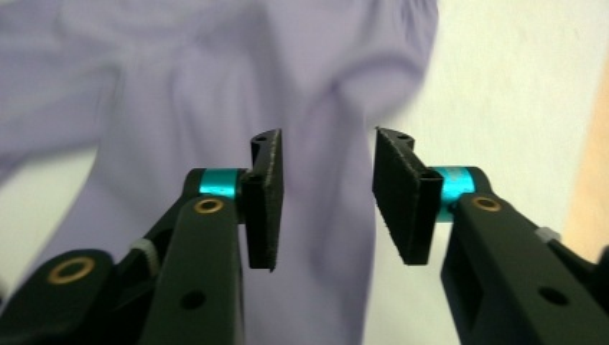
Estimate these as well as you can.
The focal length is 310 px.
Which is at a greater distance from the camera, the spot at (45, 176) or the spot at (563, 48)?
spot at (563, 48)
Out of the spot at (105, 121) and the spot at (39, 226), which is closer in?
spot at (39, 226)
What's the camera depth reading for the spot at (296, 104)? Give it in cm. Digits only.
22.8
